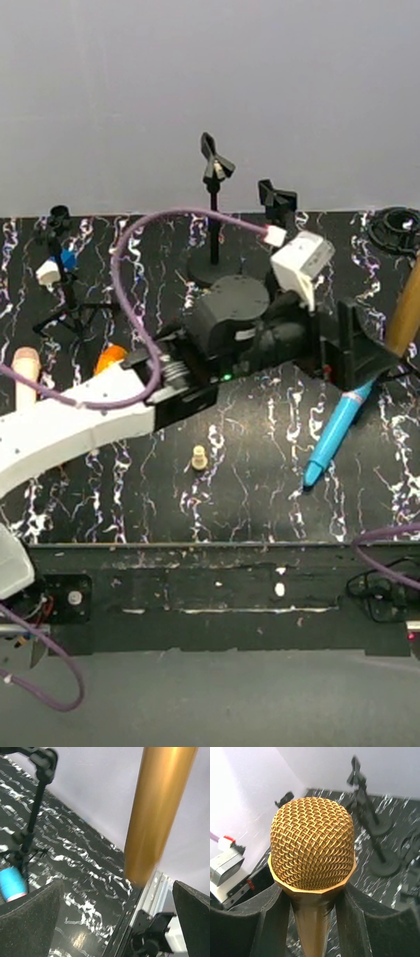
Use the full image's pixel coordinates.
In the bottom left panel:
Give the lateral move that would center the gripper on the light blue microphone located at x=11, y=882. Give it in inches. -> It comes to 8.7 in to the left.
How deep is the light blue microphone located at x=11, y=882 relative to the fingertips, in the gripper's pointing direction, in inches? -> 5.0 in along the approach axis.
